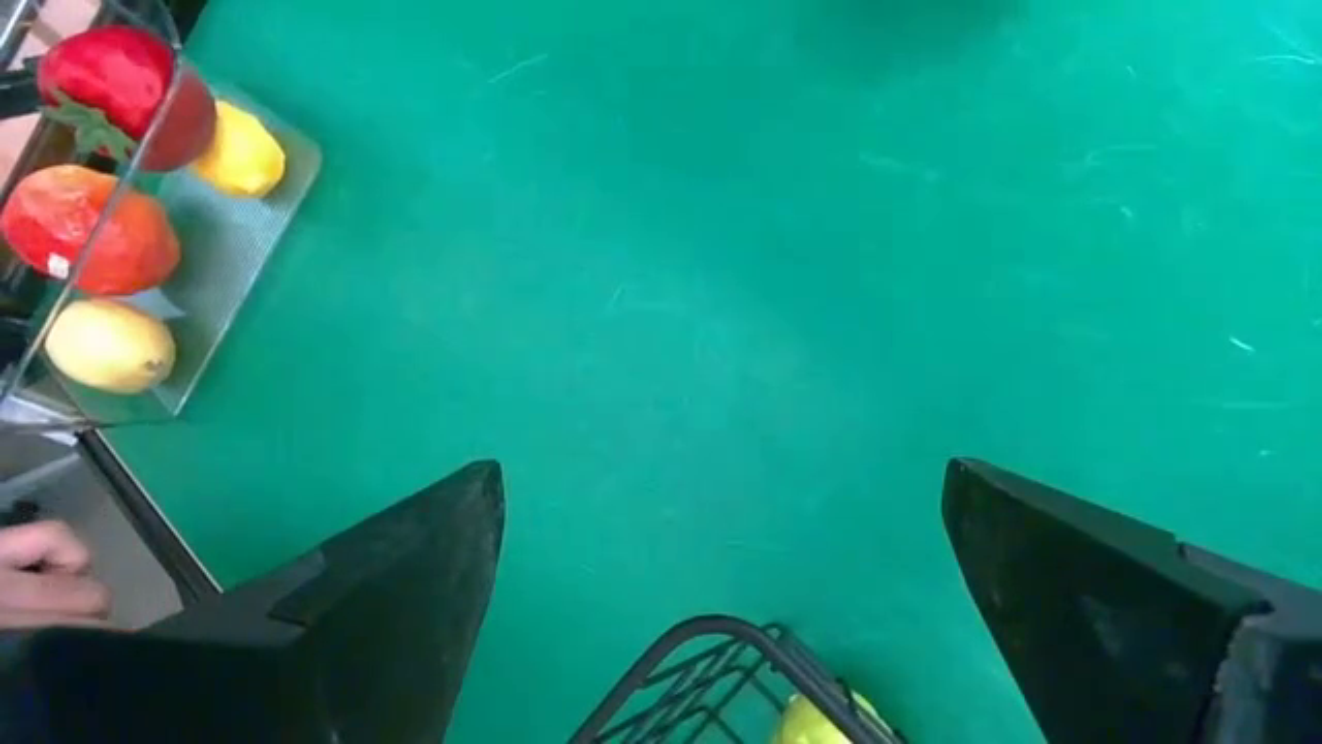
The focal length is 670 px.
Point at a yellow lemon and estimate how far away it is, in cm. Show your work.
Position in the image: (108, 342)
Edges: (95, 388), (128, 305)
Span in the image = √((128 − 95)² + (388 − 305)²) = 89 px
Physical span ≈ 5.4 cm
Distance = focal length × physical span / span in the image = 670 × 5.4 / 89 = 40.7 cm
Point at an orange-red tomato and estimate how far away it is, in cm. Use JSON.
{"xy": [63, 195], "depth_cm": 38.9}
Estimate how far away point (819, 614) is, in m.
0.29
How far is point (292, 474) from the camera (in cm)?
40.6
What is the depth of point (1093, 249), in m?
0.27
